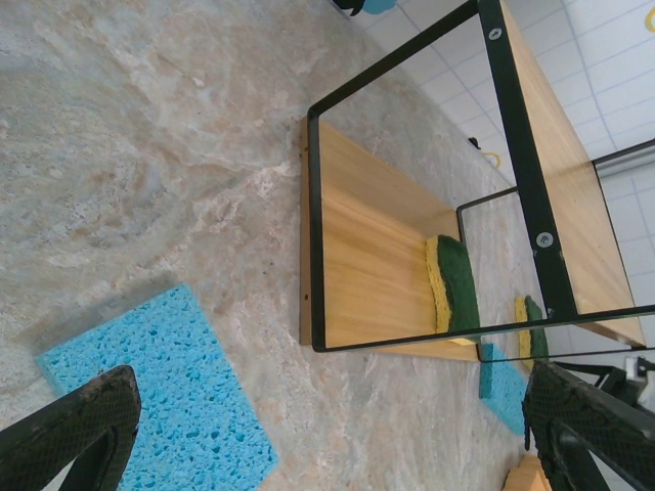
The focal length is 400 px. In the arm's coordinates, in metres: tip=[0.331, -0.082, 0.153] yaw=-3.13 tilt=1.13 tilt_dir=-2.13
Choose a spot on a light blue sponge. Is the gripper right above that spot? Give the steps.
Light blue sponge: pixel (201, 440)
Spot straight below the gripper: (96, 398)
Error right in the image ≈ 0.049 m
Error up in the image ≈ -0.020 m
Image right, in the arm's axes = (cos(yaw), sin(yaw)) = (cos(-3.13), sin(-3.13)) = (-1.000, -0.012)
Image up, in the arm's axes = (-sin(yaw), cos(yaw)) = (0.012, -1.000)
Move = error right × image right + error up × image up = 0.049 × (-1.000, -0.012) + (-0.020) × (0.012, -1.000) = (-0.049, 0.019) m
Goal = tip + move = (0.331, -0.082) + (-0.049, 0.019) = (0.282, -0.063) m
Length of the move = √((-0.049)² + 0.019²) = 0.053 m
Lined up (within 0.02 m)? 0.053 ≥ 0.02, so no
